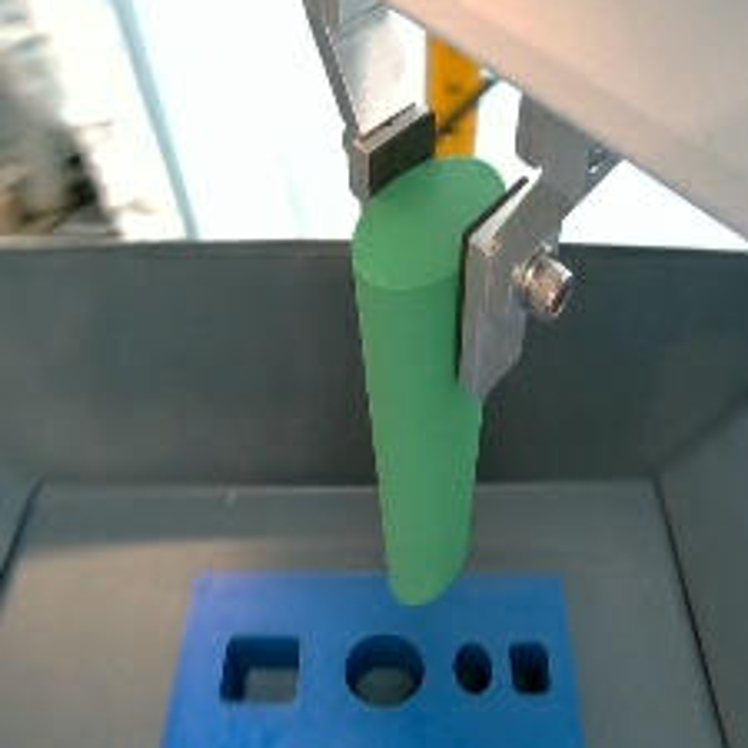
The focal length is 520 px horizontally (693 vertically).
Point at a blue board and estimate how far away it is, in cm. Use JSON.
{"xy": [267, 729], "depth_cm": 28.2}
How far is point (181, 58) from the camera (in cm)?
32.8
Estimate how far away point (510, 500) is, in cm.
40.8
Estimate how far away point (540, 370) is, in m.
0.364
